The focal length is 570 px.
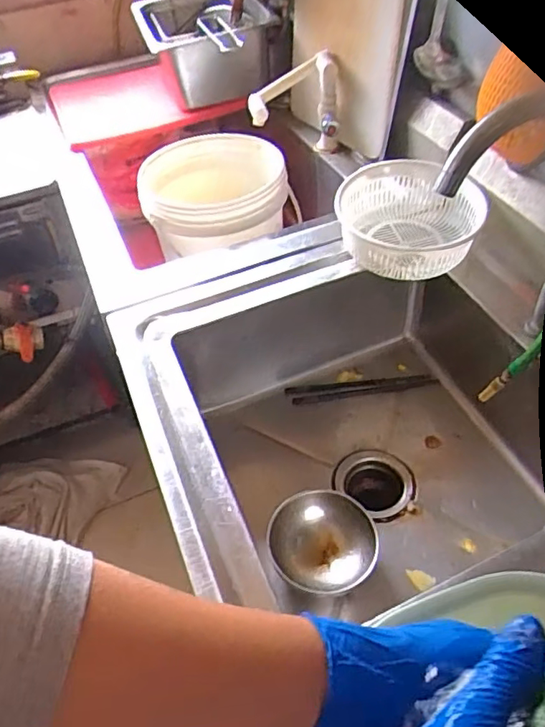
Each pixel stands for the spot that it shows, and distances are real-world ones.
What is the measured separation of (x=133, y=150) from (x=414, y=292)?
2.952 ft

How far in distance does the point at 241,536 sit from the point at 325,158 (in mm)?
866

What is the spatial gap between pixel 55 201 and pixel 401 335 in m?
0.73

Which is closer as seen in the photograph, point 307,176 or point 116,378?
point 307,176

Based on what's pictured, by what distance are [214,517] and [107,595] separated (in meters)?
0.34

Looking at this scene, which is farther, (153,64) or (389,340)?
(153,64)

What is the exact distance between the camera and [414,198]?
0.94 m

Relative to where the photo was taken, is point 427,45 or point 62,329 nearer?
point 427,45

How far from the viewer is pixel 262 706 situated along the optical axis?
0.841 feet

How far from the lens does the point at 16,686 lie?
0.21m

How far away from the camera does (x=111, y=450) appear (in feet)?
5.18

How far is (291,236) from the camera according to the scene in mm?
937

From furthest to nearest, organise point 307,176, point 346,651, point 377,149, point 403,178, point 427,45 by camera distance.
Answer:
point 307,176, point 377,149, point 403,178, point 427,45, point 346,651

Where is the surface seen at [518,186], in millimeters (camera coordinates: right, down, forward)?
(340, -244, 786)

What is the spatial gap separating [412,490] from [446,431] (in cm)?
13.6

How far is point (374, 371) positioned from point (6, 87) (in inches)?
43.23

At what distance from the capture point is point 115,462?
1.58 meters

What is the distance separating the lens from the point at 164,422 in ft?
2.25

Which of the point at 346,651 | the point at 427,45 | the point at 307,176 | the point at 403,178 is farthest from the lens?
the point at 307,176

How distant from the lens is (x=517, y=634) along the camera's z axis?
27.0cm

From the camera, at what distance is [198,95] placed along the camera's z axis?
1.33 metres

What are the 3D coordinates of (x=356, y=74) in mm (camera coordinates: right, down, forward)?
(164, -563, 1113)

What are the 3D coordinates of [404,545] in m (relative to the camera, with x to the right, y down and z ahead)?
(0.175, 0.242, 0.758)
